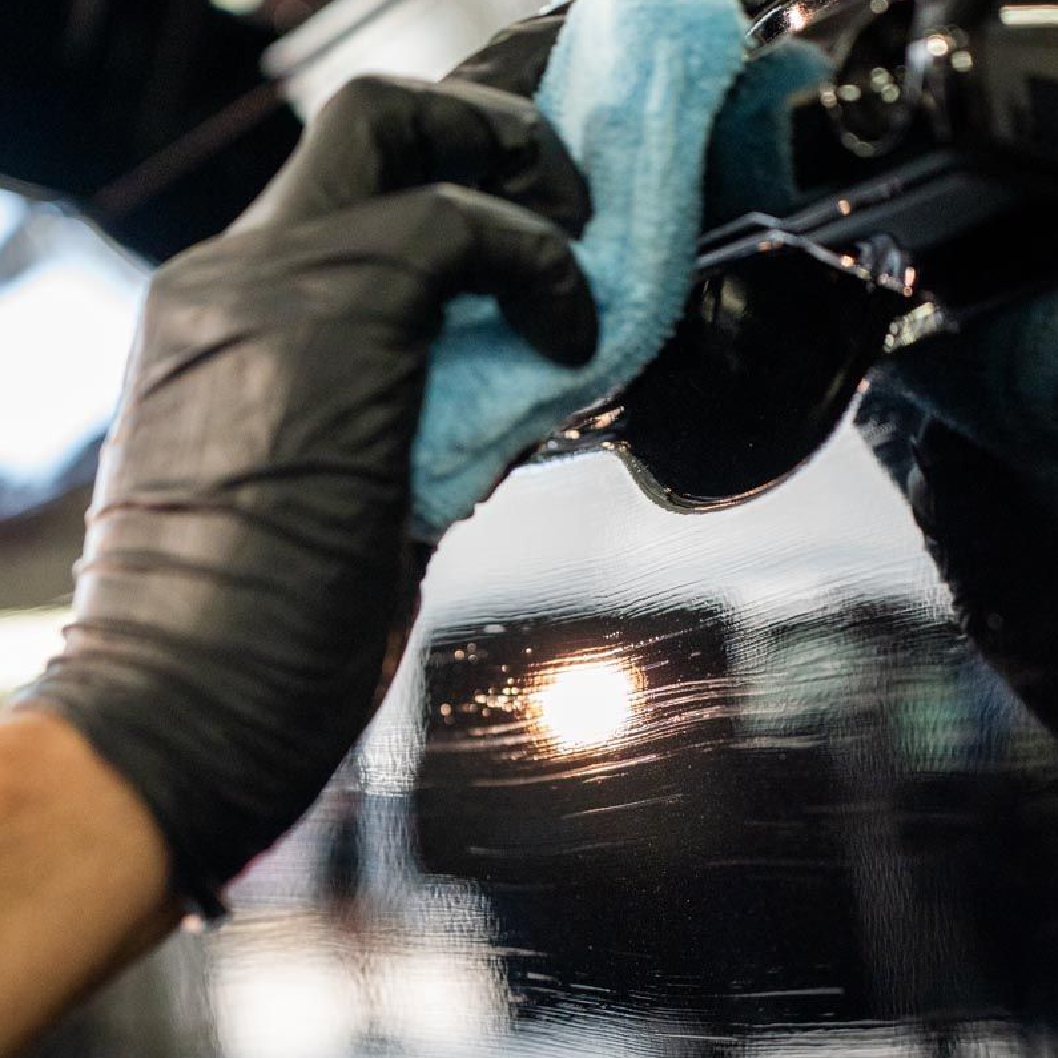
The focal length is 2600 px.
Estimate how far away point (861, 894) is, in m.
0.513
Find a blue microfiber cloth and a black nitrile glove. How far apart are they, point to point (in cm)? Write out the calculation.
Blue microfiber cloth: pixel (638, 209), depth ~ 53.3 cm
Black nitrile glove: pixel (300, 454), depth ~ 52.7 cm
Difference in the image plane ~ 8.5 cm
Depth difference = 53.3 - 52.7 = 0.6 cm
Distance = sqrt(difference in the image plane**2 + depth difference**2) = sqrt(8.5**2 + 0.6**2) = 8.5 cm
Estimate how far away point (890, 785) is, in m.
0.510
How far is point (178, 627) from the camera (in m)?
0.541
